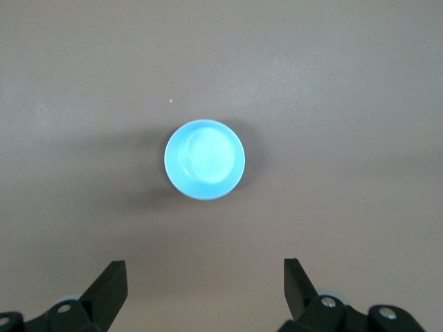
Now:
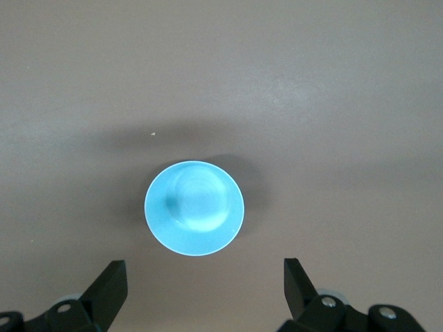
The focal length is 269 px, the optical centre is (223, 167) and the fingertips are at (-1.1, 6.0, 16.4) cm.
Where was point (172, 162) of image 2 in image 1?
[185, 124]
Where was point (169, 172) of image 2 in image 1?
[183, 132]
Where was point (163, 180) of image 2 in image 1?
[178, 138]
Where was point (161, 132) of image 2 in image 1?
[177, 99]
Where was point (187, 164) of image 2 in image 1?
[199, 124]
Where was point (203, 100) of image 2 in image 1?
[211, 72]
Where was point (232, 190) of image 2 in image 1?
[235, 147]
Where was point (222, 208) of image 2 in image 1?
[227, 163]
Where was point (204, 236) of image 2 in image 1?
[210, 187]
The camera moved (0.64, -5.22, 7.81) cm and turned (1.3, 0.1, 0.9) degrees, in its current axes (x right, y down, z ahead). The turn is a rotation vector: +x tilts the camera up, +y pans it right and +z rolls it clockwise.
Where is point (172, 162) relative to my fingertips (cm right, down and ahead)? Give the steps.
Match in image 1: (185, 124)
Lens distortion: small
Corrected for the turn = (185, 124) rotated by (-1.3, -0.1, -0.9) degrees = (184, 131)
Shift in y = 131 - 162 = -31 px
Pixels from centre = 131 - 167 = -36 px
Depth = (focal length * move down - pixels from centre * move ahead) / shift = (269 * (-5.22) - (-36) * 7.81) / (-31) = (-1404.18 - (-281.16)) / (-31) = -1123.02 / (-31) = 36.2 cm
Right of the camera = (x - centre x) * depth / focal length = (172 - 223) * 36.2 / 269 = -6.9 cm
Down from the camera = (y - centre y) * depth / focal length = (162 - 167) * 36.2 / 269 = -0.7 cm
Offset = (right, down, depth) - fingertips = (-6.9, -0.7, 36.2) - (-1.1, 6.0, 16.4) = (-5.8, -6.7, 19.8) cm
Between the fingers? no
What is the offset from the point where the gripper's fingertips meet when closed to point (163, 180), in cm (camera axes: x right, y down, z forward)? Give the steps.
Match in image 1: (178, 138)
Lens distortion: small
Corrected for the turn = (178, 138) rotated by (-1.3, -0.1, -0.9) degrees = (177, 145)
Shift in y = 145 - 180 = -35 px
Pixels from centre = 145 - 167 = -22 px
Depth = (focal length * move down - pixels from centre * move ahead) / shift = (269 * (-5.22) - (-22) * 7.81) / (-35) = (-1404.18 - (-171.82)) / (-35) = -1232.36 / (-35) = 35.2 cm
Right of the camera = (x - centre x) * depth / focal length = (163 - 223) * 35.2 / 269 = -7.9 cm
Down from the camera = (y - centre y) * depth / focal length = (180 - 167) * 35.2 / 269 = 1.7 cm
Offset = (right, down, depth) - fingertips = (-7.9, 1.7, 35.2) - (-1.1, 6.0, 16.4) = (-6.8, -4.3, 18.8) cm
Between the fingers? no
